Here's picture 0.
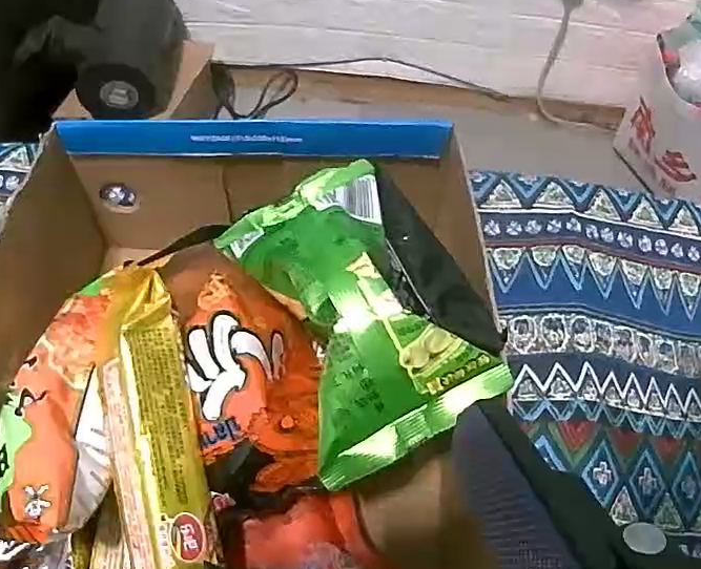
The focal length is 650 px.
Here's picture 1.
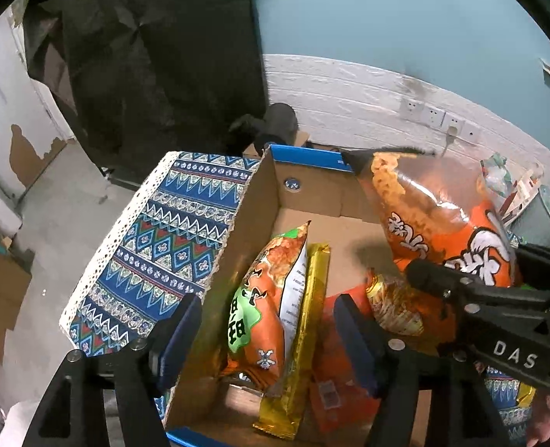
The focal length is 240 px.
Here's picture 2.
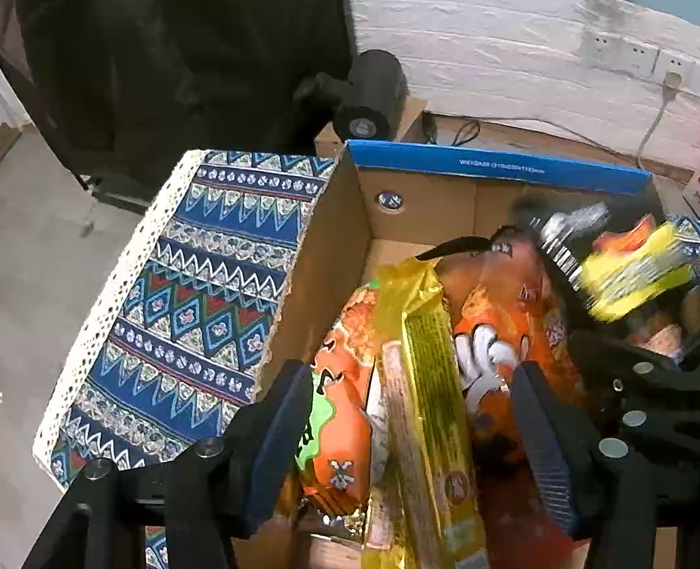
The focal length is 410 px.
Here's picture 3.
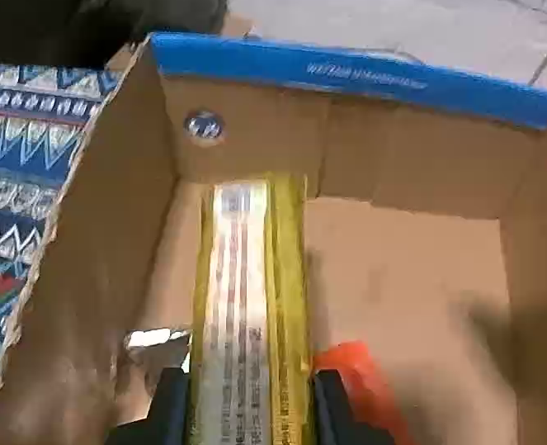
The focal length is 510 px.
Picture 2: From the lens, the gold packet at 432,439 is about 195 millimeters away.
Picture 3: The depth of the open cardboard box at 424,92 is 242 millimeters.
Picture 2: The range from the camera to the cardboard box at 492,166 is 259 millimeters.
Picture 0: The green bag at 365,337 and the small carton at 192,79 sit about 792 millimeters from each other.
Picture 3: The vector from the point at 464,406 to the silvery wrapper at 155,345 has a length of 168 millimeters.
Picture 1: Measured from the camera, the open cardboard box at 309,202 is 330 millimeters away.
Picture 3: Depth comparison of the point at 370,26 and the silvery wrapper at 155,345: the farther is the point at 370,26.
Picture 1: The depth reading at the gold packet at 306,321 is 217 millimeters.
